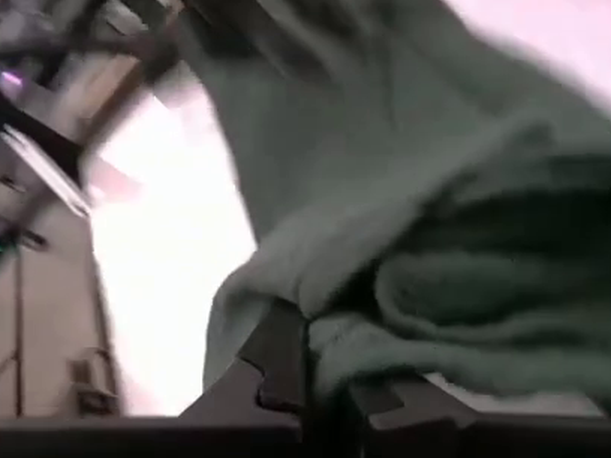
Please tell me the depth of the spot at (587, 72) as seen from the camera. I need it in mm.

282mm

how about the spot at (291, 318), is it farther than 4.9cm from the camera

yes

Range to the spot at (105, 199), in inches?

24.5in

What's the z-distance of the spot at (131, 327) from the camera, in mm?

452mm

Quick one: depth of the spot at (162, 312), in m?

0.431m

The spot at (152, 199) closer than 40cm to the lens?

no

